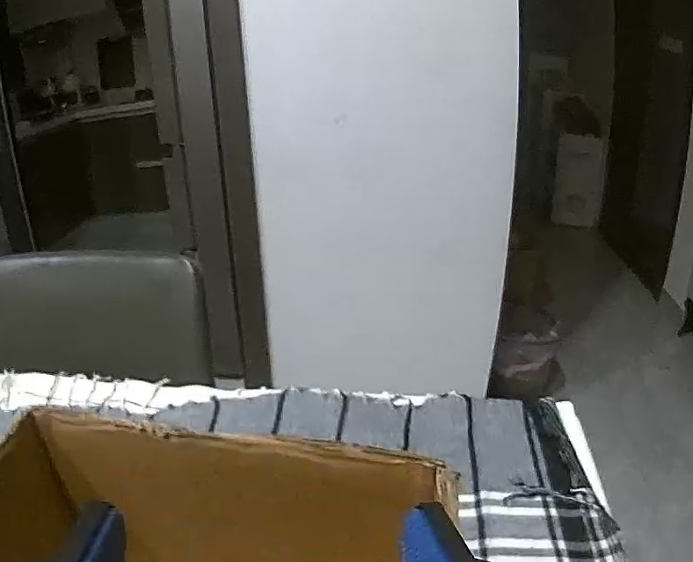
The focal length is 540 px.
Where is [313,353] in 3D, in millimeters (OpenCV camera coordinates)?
(-87, 193, 1435)

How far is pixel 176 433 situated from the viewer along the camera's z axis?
0.827ft

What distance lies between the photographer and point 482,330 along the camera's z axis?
1370mm

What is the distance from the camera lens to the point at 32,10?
287.9cm

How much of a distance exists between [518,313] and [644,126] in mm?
1666

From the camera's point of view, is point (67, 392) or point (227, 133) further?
point (227, 133)

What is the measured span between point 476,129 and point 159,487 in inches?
42.16

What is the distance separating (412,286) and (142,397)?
0.90 m

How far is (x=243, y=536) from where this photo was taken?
0.904 feet

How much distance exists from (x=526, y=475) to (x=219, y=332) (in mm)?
1208

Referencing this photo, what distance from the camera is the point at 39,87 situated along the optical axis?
126.46 inches

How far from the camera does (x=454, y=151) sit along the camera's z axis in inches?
46.45

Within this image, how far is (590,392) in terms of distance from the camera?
172.6cm

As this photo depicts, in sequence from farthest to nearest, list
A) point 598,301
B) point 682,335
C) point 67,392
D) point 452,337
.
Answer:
1. point 598,301
2. point 682,335
3. point 452,337
4. point 67,392

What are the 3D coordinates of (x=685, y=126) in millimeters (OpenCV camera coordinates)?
(1587, -767, 2099)

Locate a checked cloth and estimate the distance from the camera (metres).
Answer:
(548, 551), 0.351 metres

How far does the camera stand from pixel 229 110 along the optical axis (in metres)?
1.17

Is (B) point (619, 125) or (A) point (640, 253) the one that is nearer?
(A) point (640, 253)
